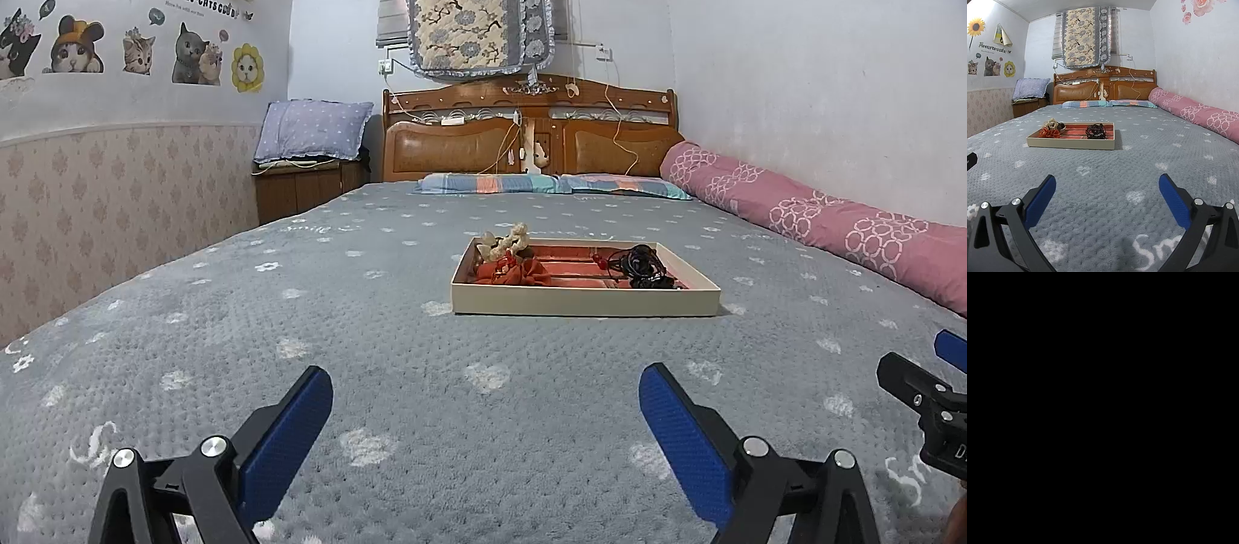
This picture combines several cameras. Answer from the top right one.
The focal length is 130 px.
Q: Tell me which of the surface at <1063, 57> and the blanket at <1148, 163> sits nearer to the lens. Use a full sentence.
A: Of the surface at <1063, 57> and the blanket at <1148, 163>, nearest the camera position is the blanket at <1148, 163>.
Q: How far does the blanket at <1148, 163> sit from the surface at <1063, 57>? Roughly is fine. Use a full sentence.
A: The surface at <1063, 57> and the blanket at <1148, 163> are 7 ft apart.
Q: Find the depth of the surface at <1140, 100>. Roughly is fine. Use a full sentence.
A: The distance between the camera and the surface at <1140, 100> comes out to 6 ft.
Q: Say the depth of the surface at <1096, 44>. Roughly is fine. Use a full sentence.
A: The estimated depth of the surface at <1096, 44> from the camera is 6 ft.
